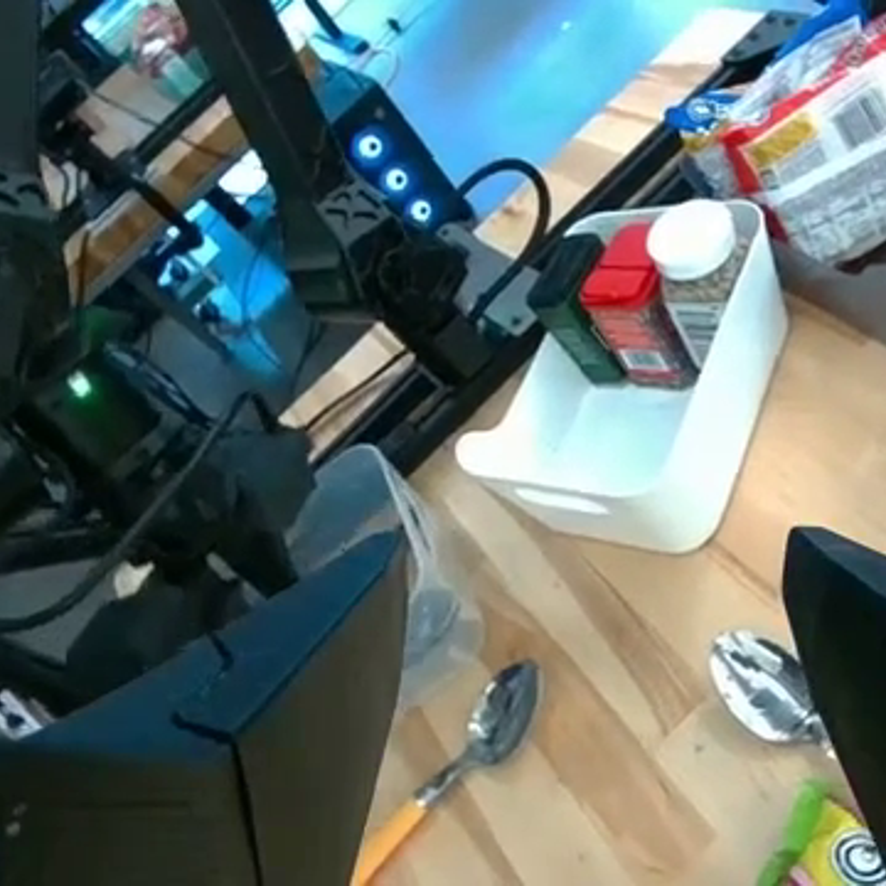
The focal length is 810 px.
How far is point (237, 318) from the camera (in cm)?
263.4
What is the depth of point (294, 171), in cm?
47.2
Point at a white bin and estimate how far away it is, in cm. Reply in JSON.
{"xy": [609, 458], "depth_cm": 50.0}
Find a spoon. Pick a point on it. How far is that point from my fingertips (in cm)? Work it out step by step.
Where the fingertips would meet: at (614, 573), depth ≈ 10.9 cm
Spoon: at (756, 673), depth ≈ 36.2 cm
Ahead = object depth − fingertip depth = 36.2 − 10.9 = 25.3 cm
Right of the fingertips ≈ 8.9 cm
Down from the fingertips ≈ 8.8 cm
Total distance = √(ahead² + right² + down²) = √(25.3² + 8.9² + 8.8²) = 28.2 cm
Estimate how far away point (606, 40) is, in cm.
265.3
